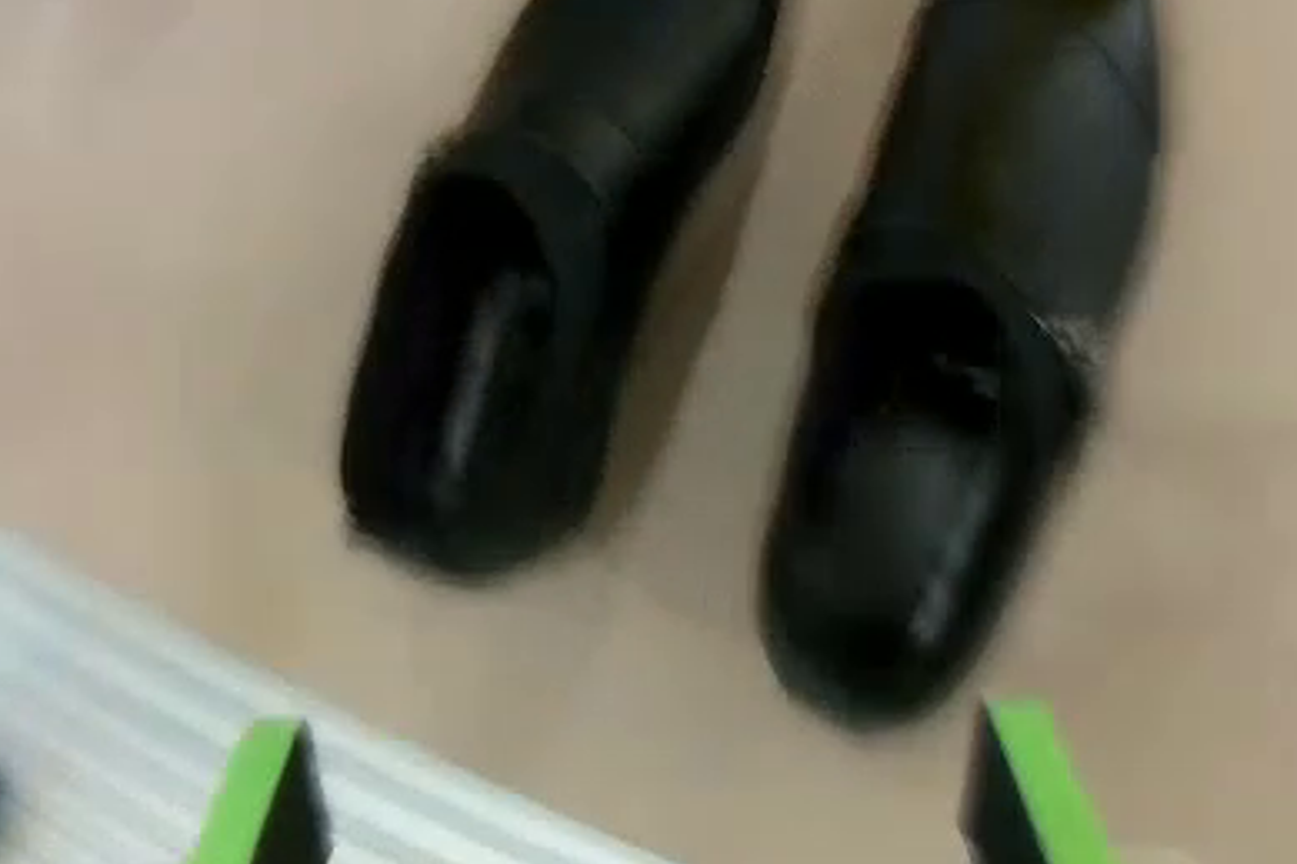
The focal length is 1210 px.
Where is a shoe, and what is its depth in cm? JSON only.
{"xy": [541, 215], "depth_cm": 31.9}
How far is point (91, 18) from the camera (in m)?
0.486
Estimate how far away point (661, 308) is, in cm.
40.7
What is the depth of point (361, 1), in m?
0.447
